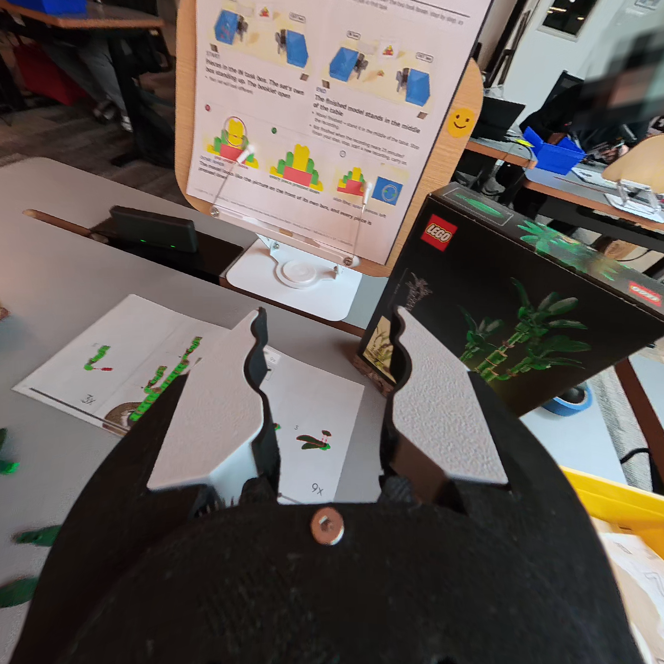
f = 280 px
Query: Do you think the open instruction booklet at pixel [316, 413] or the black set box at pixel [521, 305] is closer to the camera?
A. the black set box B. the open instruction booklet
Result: A. the black set box
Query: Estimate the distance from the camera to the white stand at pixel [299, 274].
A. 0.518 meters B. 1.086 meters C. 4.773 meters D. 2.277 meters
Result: A. 0.518 meters
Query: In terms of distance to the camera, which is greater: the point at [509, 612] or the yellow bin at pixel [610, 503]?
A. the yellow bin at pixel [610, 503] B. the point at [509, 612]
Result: A. the yellow bin at pixel [610, 503]
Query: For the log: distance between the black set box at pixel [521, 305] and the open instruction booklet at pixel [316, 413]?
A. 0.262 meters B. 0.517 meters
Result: A. 0.262 meters
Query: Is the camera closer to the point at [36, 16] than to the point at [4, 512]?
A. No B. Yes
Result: A. No
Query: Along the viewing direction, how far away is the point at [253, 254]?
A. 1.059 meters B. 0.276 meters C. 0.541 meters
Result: C. 0.541 meters
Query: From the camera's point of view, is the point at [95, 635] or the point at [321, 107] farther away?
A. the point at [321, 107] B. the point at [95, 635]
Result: A. the point at [321, 107]
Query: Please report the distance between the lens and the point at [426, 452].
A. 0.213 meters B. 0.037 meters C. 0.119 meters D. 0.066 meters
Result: D. 0.066 meters
